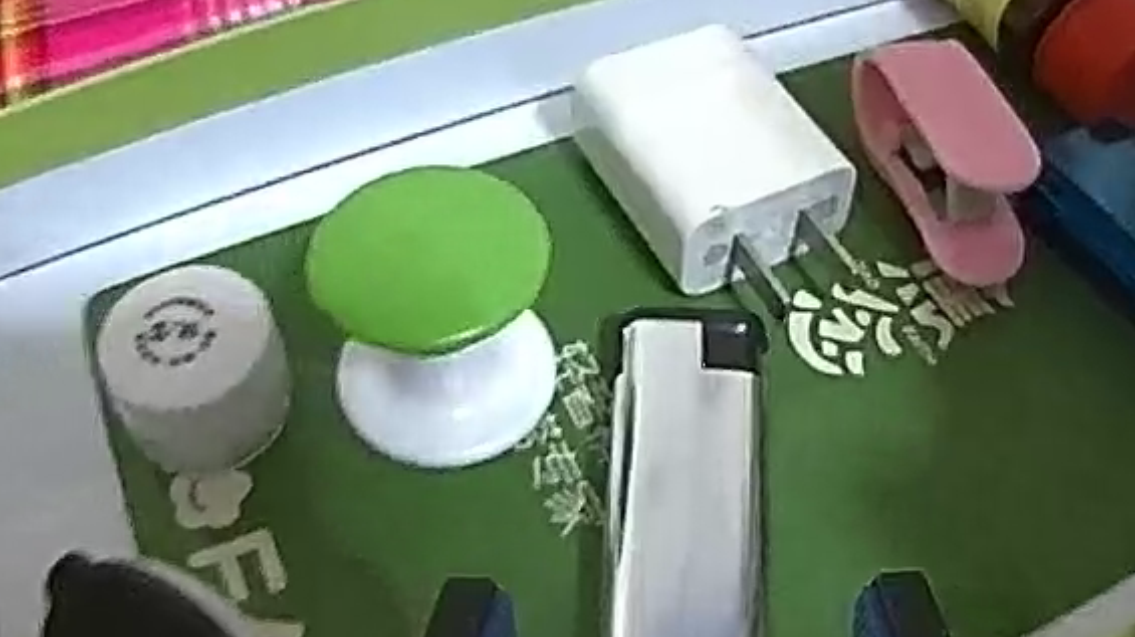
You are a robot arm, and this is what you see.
**To bring the green-rimmed box tray at pixel (1003,447) to the white charger, is the motion to the right or to the left in the image?
(a) right
(b) left**
(b)

**Fingers open to 0.016 m. Is the white charger narrow enough for them?
(a) No
(b) Yes**
(a)

**For moving the white charger to the green-rimmed box tray at pixel (1003,447), state the direction in the image: up or down.
(a) down
(b) up**
(a)

